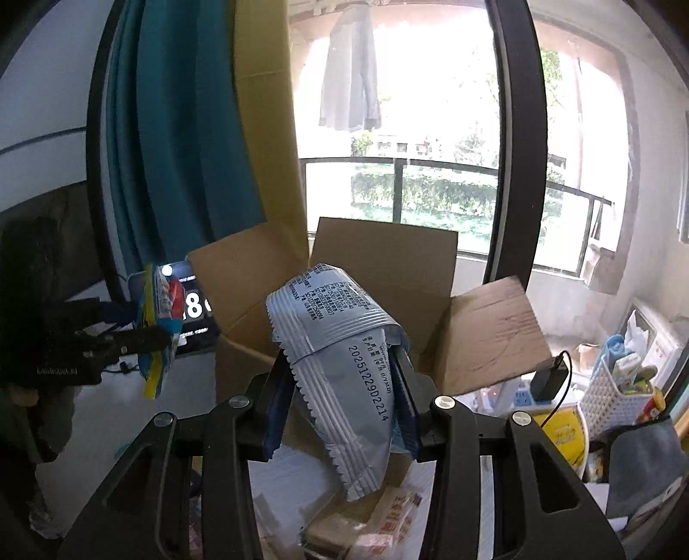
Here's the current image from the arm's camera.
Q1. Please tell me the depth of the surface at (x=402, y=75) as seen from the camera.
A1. 139.6 centimeters

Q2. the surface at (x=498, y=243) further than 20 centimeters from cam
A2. yep

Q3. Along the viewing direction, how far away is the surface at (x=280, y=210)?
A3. 44.8 centimeters

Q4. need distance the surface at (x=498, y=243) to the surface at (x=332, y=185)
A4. 173.8 centimeters

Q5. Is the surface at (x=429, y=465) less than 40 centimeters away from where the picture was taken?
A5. yep

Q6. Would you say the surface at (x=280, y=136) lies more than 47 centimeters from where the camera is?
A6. nope

